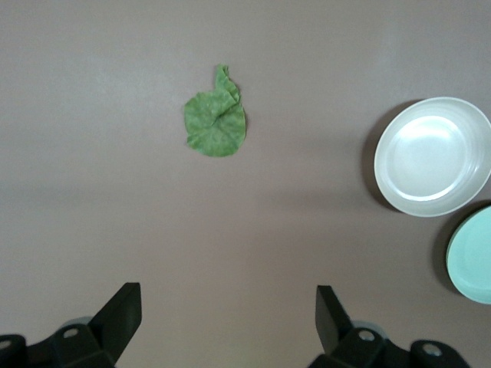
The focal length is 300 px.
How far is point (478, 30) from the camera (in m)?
0.46
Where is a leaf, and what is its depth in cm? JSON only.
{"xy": [213, 113], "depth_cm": 48.2}
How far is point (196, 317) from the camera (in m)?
0.59
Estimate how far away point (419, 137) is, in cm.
49.1
